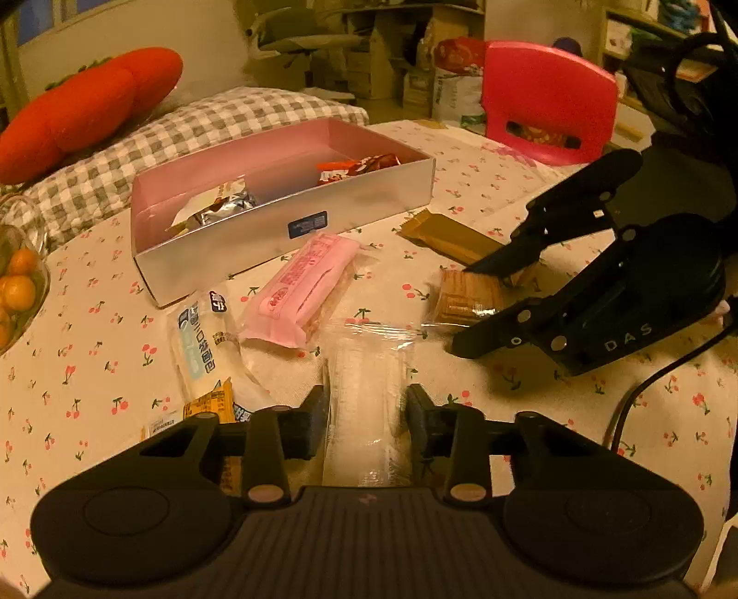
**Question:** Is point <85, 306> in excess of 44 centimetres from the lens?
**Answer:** No

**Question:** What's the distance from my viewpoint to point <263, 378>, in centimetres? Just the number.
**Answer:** 17.8

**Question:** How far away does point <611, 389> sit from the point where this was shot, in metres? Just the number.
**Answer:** 0.160

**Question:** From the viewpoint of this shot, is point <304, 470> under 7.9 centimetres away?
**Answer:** No

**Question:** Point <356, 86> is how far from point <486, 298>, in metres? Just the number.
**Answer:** 2.502

